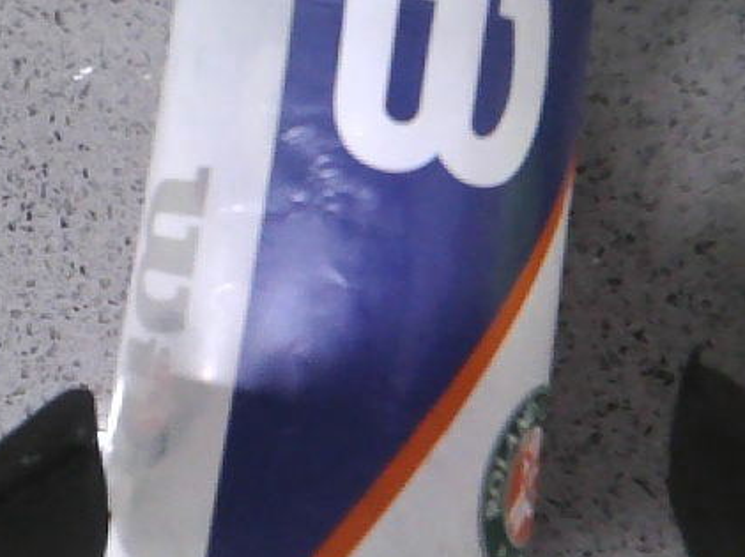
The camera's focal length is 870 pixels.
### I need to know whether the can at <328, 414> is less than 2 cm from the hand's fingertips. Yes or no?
Yes.

